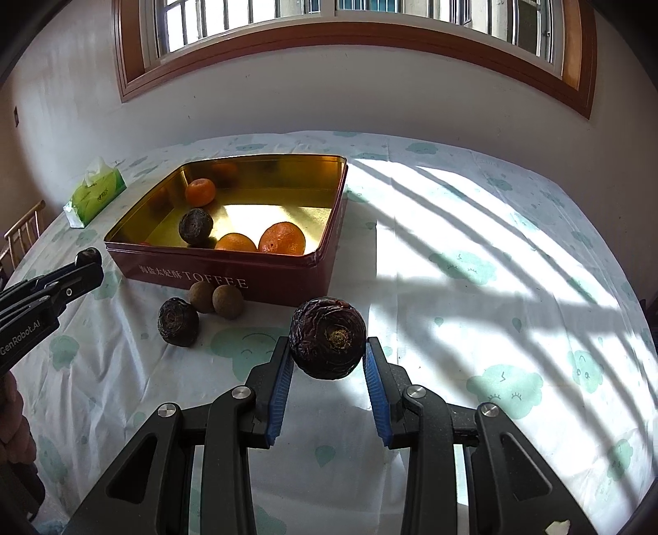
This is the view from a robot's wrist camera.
Q: Work out which of pixel (x=433, y=326) and pixel (x=393, y=115) is closer to the camera.
A: pixel (x=433, y=326)
Q: is pixel (x=130, y=294) further away than 0.41 m from cam
A: no
Q: What distance is pixel (x=228, y=325) from the camera at (meters)? Leave out the unit.
A: 0.178
Q: How far are pixel (x=393, y=115) and pixel (x=228, y=325) from each other (meters)? Leave out the unit.
A: 0.609
Q: I'd like the distance from the camera to pixel (x=377, y=235). I need it in meters. Leave out the unit.
A: 0.243
Q: In this picture, how far from the camera is pixel (x=517, y=218) (meters)? Leave out the unit.
A: 0.274
